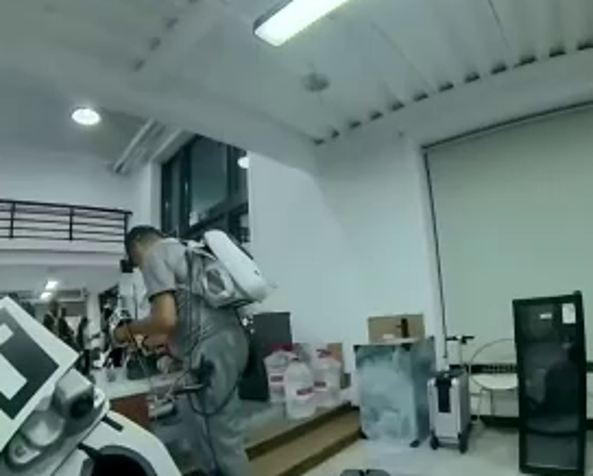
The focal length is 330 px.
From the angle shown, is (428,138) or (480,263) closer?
(480,263)

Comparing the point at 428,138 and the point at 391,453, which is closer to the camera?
the point at 391,453

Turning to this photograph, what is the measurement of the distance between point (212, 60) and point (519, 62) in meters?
2.466

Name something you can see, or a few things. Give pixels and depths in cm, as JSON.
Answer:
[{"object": "black panel", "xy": [550, 385], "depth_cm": 133.2}]

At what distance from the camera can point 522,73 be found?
2351mm

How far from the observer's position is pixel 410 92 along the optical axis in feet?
9.564

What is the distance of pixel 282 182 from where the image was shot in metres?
4.255

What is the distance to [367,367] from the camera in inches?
96.32

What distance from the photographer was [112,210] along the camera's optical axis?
753.6 centimetres

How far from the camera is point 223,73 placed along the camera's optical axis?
2580 mm

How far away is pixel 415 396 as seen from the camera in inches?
84.32

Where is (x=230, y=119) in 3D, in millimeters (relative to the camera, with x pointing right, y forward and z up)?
(-601, 2981, 1059)

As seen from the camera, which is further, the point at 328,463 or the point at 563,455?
the point at 328,463

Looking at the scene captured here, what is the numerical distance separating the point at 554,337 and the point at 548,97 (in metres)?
2.035

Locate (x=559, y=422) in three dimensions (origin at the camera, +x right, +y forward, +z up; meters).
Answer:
(1.445, 1.247, -0.983)

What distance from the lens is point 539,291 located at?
225.4cm

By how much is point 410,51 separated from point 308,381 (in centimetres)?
289.3

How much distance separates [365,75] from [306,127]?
93.0cm
